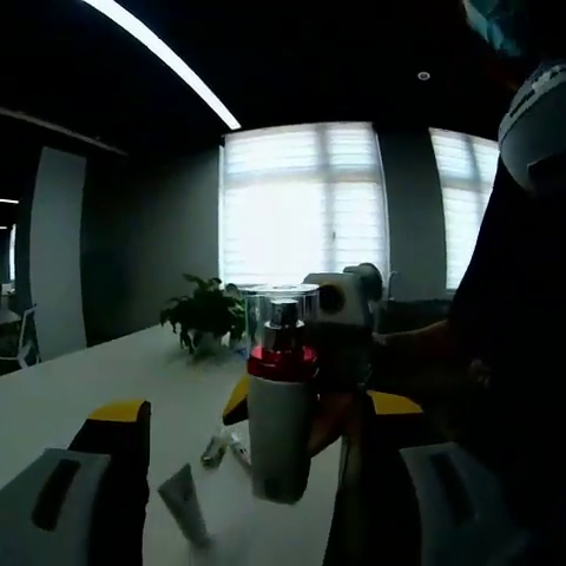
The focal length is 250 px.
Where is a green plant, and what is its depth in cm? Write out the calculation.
Pixel: (211, 311)
Opposite edges: (179, 340), (224, 293)
Size in pixels = sqrt((224 - 179)^2 + (340 - 293)^2) = 65 px
Actual size ≈ 29.7 cm
Distance = focal length * actual size / size in pixels = 250 * 29.7 / 65 = 114.2 cm
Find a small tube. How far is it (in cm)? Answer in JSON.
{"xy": [177, 492], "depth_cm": 19.8}
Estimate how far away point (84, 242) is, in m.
3.50
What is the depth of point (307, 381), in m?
0.12
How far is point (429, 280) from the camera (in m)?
2.07
